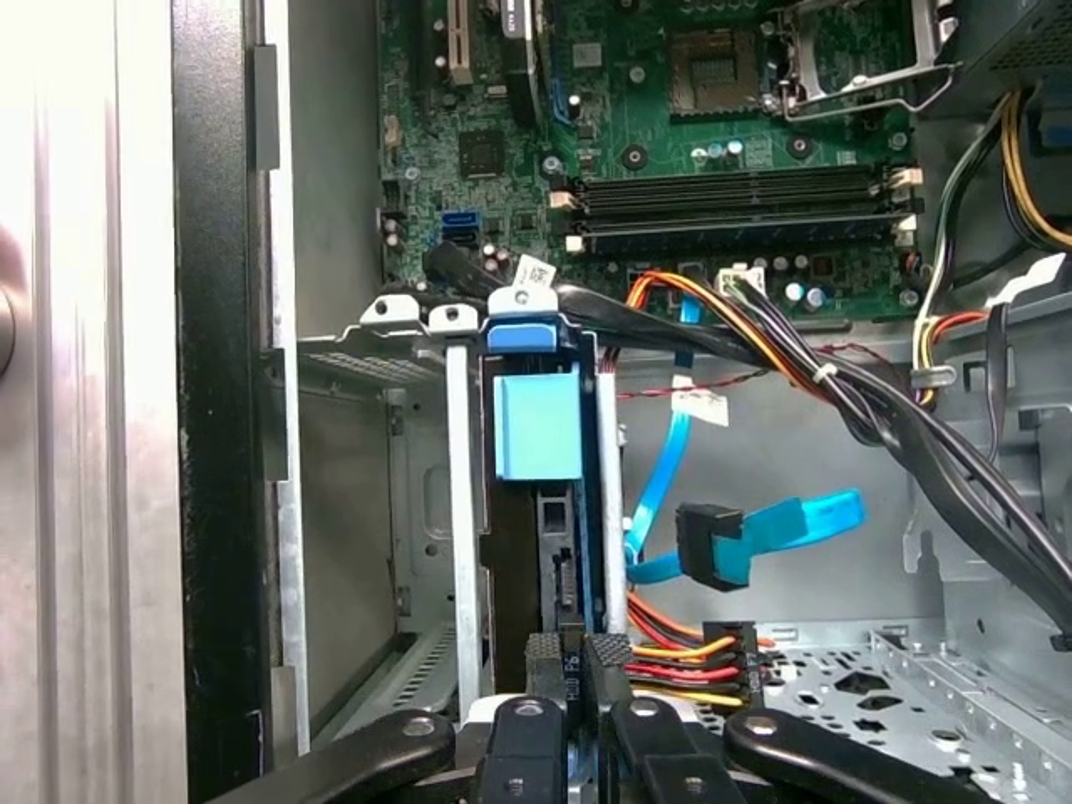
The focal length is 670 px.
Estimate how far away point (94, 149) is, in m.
0.35
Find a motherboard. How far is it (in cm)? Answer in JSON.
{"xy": [612, 141], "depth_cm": 30.8}
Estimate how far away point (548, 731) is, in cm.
10.6
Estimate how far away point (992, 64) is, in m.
0.26
